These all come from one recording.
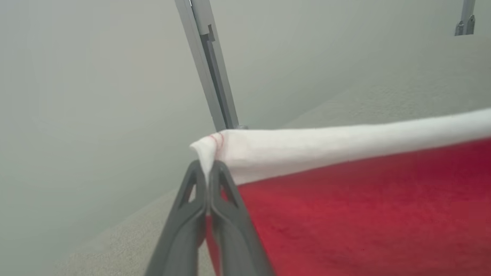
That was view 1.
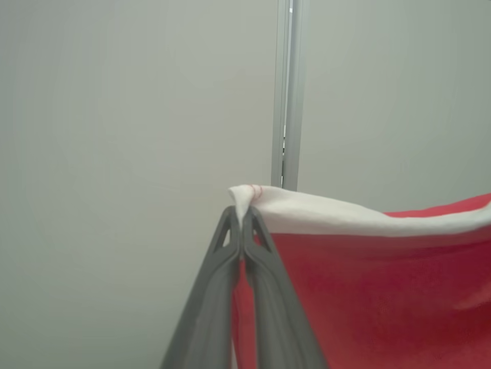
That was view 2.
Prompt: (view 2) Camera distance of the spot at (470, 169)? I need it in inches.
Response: Close to 32.6 inches.

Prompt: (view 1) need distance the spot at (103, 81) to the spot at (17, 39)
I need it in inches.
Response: It's about 5.9 inches.

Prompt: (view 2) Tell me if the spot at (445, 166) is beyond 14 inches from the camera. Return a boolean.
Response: true

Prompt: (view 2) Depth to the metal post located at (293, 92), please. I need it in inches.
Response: Somewhere near 23.6 inches.

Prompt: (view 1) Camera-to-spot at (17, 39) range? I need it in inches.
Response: Roughly 14.9 inches.

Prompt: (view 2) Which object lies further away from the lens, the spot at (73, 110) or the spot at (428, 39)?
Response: The spot at (428, 39) is deeper.

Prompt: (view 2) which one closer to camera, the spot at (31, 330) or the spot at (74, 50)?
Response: Pretty sure it's the spot at (74, 50).

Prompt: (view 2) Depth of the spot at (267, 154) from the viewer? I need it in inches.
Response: I'd estimate 24.1 inches.

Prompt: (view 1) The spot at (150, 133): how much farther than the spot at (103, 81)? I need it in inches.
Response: The spot at (150, 133) sits 3.7 inches further back.

